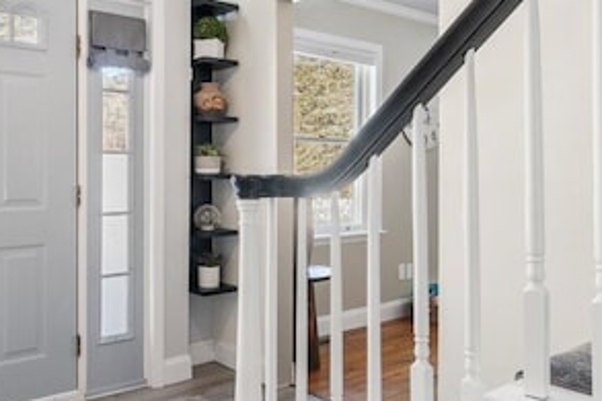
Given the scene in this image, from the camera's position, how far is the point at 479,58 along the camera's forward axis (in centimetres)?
244

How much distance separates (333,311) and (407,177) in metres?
3.70

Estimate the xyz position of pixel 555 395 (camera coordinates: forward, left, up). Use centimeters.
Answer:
(112, -43, -34)

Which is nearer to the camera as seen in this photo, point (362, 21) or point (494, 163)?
point (494, 163)

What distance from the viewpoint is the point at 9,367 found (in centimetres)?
265

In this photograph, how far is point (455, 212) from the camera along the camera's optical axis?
251cm

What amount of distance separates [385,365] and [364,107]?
208cm

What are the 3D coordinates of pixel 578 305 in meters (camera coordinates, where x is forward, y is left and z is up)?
(2.22, -0.94, -0.36)

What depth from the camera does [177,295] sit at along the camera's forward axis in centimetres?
329

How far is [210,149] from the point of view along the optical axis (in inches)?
133

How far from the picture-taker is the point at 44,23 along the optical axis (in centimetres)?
269

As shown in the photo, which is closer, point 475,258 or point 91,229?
point 475,258

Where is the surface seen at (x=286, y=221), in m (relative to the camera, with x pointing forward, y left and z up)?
(3.25, 0.11, -0.11)

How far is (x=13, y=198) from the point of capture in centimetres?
263

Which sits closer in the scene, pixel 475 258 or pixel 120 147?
pixel 475 258

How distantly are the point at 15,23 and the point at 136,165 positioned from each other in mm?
982

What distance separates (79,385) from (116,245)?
2.51ft

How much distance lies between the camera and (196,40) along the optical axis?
3299 mm

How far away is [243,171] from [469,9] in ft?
7.41

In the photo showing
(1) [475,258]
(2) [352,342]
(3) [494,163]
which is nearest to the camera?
(1) [475,258]

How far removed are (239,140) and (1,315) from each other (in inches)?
65.0

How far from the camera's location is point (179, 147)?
10.6 ft

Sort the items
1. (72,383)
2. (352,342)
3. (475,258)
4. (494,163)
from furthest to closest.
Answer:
(352,342) → (72,383) → (494,163) → (475,258)
